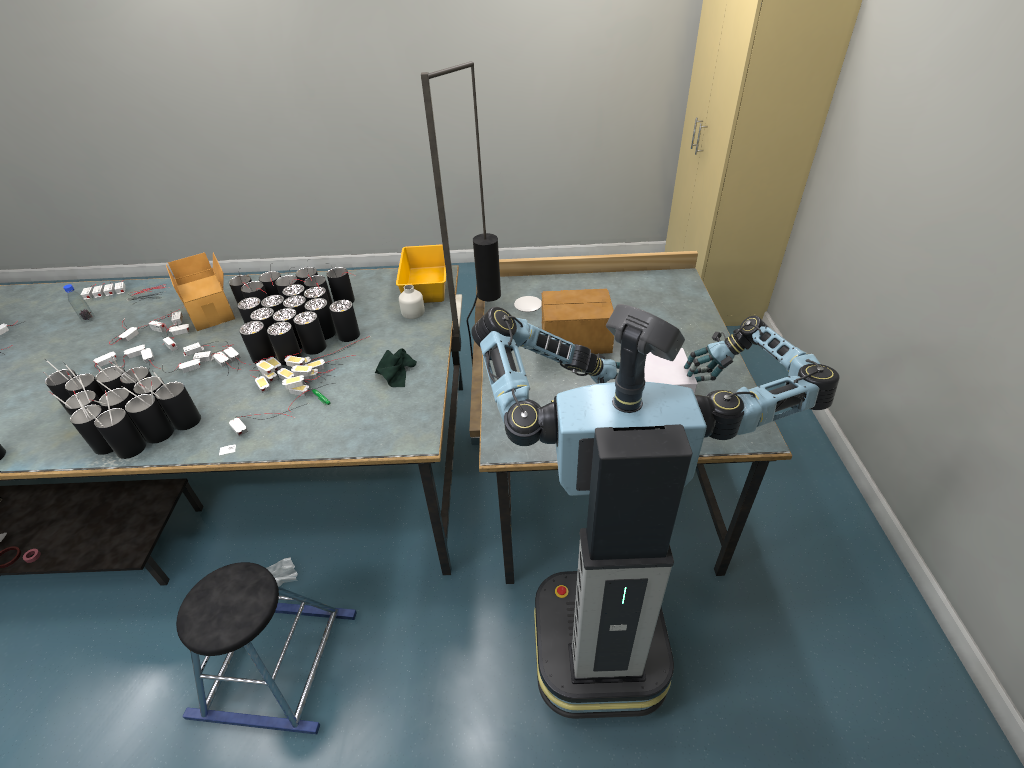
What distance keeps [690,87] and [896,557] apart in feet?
8.93

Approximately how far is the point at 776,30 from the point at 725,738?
2.83 metres

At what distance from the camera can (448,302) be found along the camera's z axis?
8.251 ft

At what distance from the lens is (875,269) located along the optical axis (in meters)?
2.45

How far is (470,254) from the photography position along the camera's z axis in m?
4.25

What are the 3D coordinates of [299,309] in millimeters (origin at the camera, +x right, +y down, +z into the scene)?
(-845, -296, 2280)

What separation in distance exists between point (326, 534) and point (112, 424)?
3.238ft

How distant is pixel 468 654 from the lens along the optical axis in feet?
6.95

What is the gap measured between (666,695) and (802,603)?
711mm

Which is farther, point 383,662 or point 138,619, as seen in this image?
point 138,619

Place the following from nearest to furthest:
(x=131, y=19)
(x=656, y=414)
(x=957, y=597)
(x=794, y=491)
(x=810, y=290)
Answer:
(x=656, y=414) → (x=957, y=597) → (x=794, y=491) → (x=810, y=290) → (x=131, y=19)

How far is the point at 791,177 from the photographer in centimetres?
296.2

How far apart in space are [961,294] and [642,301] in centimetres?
110.5

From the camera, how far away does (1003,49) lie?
1777 mm

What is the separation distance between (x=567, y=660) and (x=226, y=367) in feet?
5.41

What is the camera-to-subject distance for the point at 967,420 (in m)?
1.98

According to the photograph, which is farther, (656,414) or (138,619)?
(138,619)

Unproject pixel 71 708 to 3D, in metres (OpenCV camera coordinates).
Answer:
(-1.558, 1.147, 2.029)

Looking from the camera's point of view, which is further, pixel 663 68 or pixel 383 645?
pixel 663 68

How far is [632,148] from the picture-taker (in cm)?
378.2

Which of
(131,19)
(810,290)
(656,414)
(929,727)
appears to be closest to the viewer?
(656,414)

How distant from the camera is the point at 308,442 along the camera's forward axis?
1.91 metres

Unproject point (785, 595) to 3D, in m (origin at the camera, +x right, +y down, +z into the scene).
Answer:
(1.070, 0.827, 2.245)
